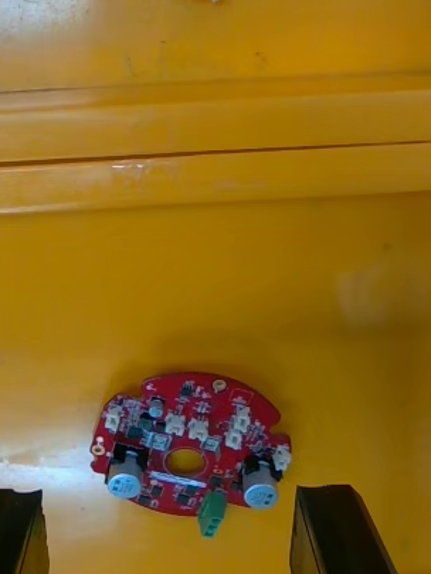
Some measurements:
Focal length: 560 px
Tell me the distance from the camera to the board at (x=192, y=461). I need it in cm. Leave out the unit.
Answer:
27.7
Along the viewing direction, how far away is the surface at (x=155, y=540) (cm)? Leave out the unit.
Answer:
30.0
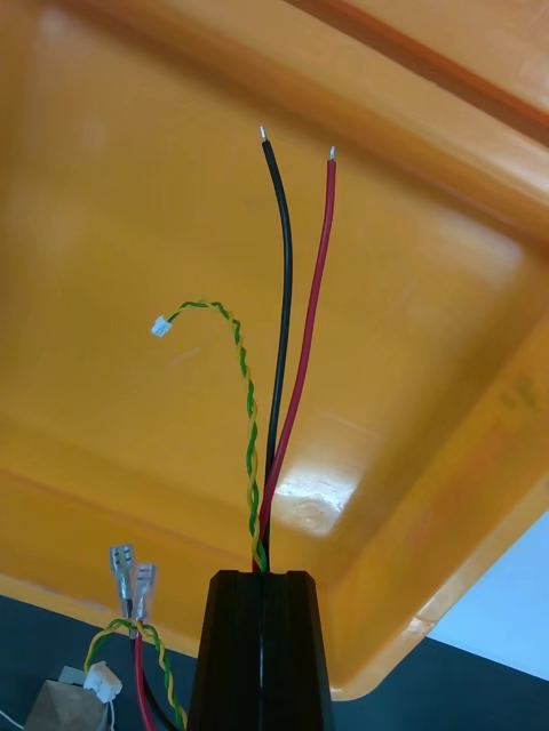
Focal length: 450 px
Tell me the distance from the camera to the surface at (x=428, y=74). I need it in cm. Leave out the unit.
Answer:
14.0
Along the viewing direction, how far away is the yellow bins at (x=137, y=205) (cm)? Leave out the unit.
Answer:
21.9
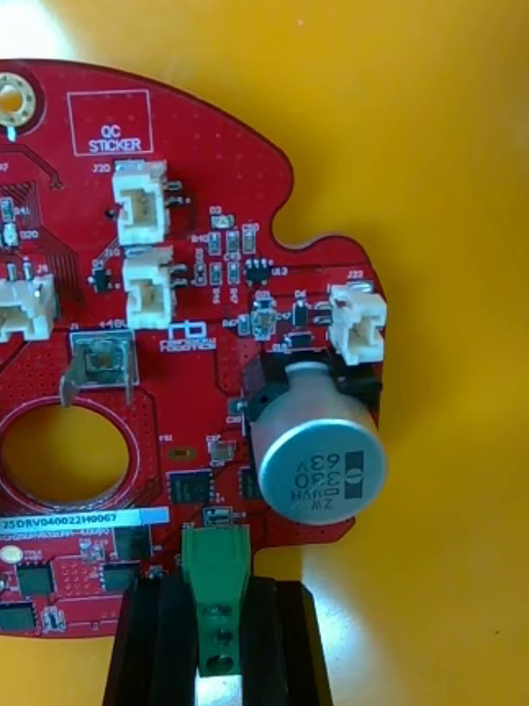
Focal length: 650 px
Tell me the distance from the camera to the surface at (x=510, y=79). I need it in cm. Leave out the unit.
Answer:
8.4
Along the viewing direction, how far away is the green connector at (x=215, y=546) (cm)? Leave out the unit.
Answer:
9.7
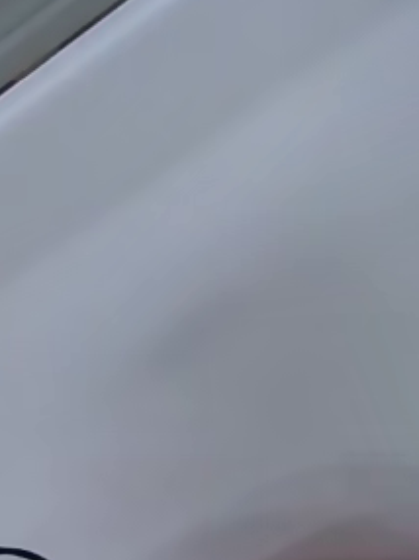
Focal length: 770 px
Tell me the distance from the camera to the surface at (x=290, y=425). I need it in cm. Leave out the unit.
Answer:
14.5
Along the viewing direction, how far away is the surface at (x=8, y=226) (cm)? Leave out the unit.
Answer:
12.7
